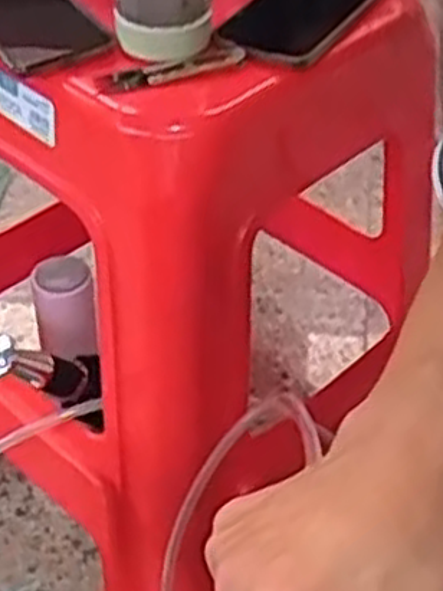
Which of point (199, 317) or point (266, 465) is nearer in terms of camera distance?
point (199, 317)

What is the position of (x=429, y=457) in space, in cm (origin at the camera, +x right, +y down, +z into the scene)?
(7.3, 5.7, 35.2)

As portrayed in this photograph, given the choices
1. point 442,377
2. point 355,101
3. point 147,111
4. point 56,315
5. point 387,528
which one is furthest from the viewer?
point 56,315

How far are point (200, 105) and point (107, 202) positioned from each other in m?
0.091

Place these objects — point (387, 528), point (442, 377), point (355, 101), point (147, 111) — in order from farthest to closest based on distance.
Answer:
point (355, 101) > point (147, 111) > point (442, 377) > point (387, 528)

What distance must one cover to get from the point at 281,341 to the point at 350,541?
0.836 m

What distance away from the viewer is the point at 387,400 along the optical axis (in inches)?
14.70

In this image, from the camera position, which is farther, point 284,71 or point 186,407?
point 186,407

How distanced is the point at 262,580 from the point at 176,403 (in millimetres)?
461

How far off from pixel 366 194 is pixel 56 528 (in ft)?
2.139

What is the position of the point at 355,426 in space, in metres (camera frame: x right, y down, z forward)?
(0.050, 0.048, 0.367)

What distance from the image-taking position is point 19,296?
1125 mm

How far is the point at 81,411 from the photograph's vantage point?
77.0 centimetres

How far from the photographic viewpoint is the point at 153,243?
0.673 metres

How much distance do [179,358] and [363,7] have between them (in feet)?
0.943

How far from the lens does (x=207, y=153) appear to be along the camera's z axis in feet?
2.073

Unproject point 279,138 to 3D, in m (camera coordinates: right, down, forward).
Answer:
(0.039, -0.105, 0.659)

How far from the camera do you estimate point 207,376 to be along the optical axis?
0.761m

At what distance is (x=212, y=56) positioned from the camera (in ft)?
2.144

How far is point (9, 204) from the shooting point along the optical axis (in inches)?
52.81

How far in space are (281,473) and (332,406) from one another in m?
0.072

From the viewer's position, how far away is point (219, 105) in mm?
629

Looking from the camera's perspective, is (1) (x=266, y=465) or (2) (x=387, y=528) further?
(1) (x=266, y=465)
